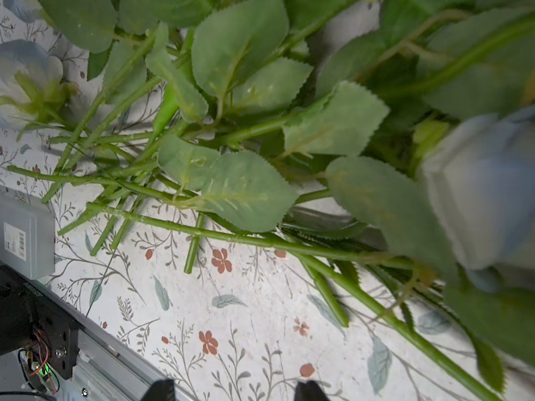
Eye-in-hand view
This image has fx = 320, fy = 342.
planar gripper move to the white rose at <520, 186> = 78 millimeters to the right, 56 millimeters up
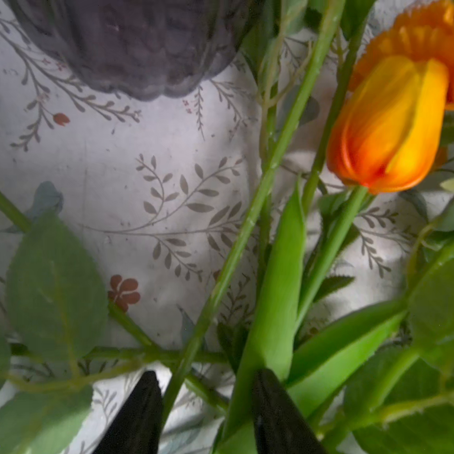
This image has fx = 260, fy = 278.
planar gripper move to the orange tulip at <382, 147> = 58 millimeters to the right, 73 millimeters up
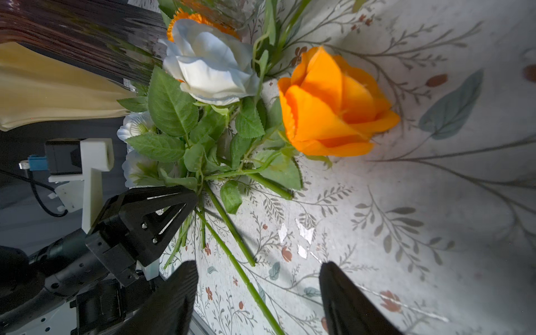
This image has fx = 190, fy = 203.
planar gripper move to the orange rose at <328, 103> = 35 millimeters to the right, 70 millimeters up
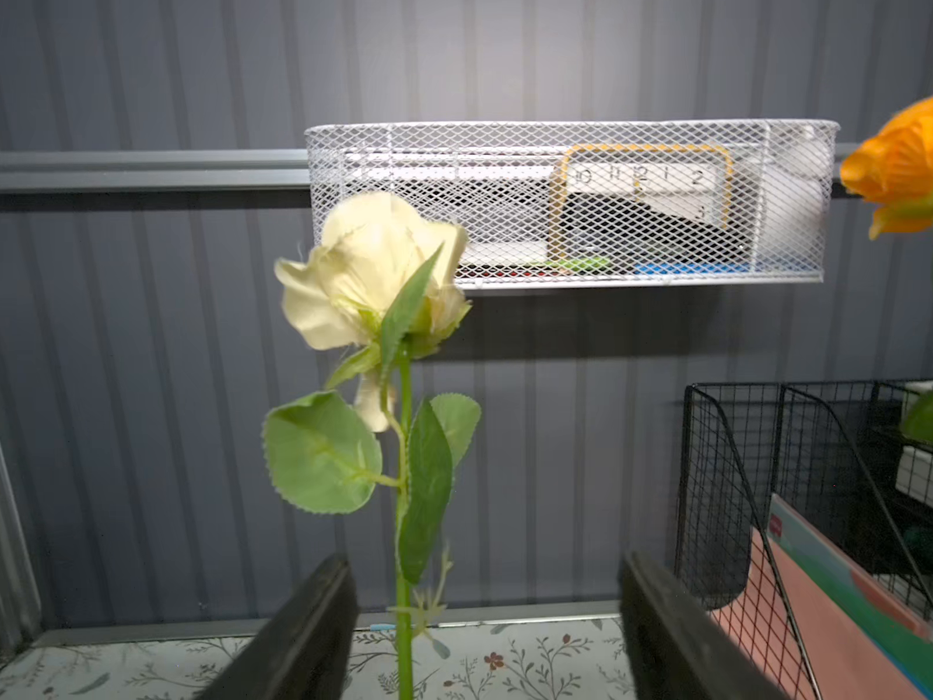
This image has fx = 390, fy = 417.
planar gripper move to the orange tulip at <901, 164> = 232 millimeters to the right, 76 millimeters up
